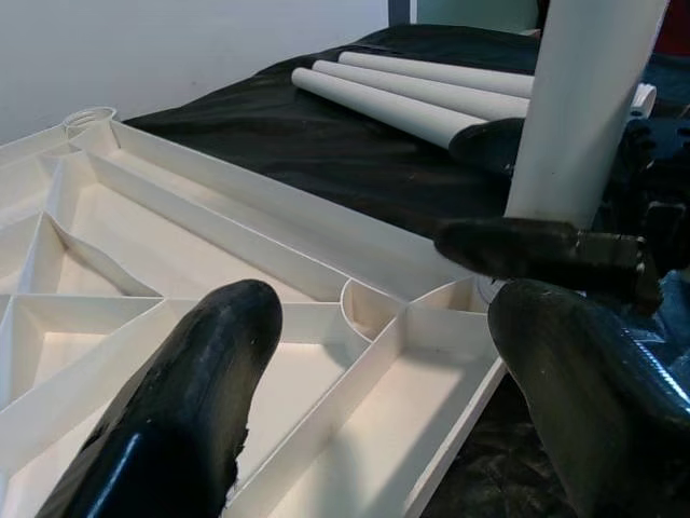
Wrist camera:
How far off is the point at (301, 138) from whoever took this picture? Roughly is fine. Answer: 0.45m
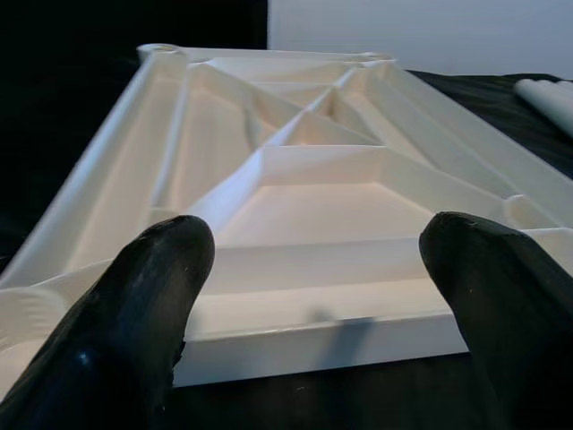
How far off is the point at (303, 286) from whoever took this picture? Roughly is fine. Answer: 0.20m
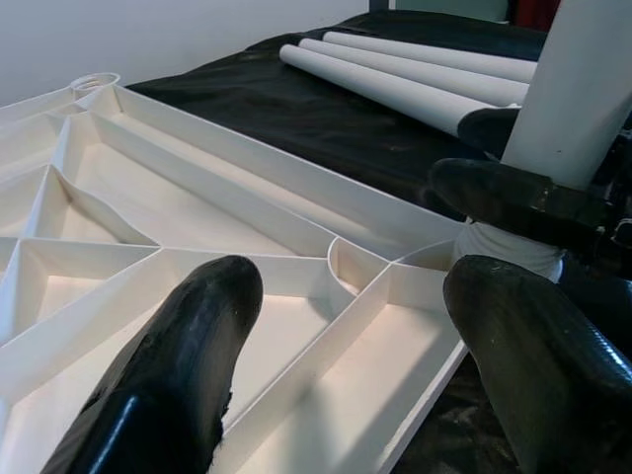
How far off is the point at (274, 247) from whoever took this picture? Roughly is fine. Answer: 0.27m
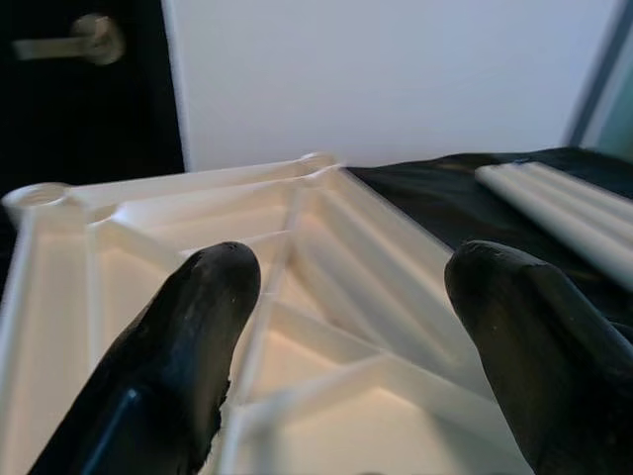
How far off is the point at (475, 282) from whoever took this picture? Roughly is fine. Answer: 0.09m
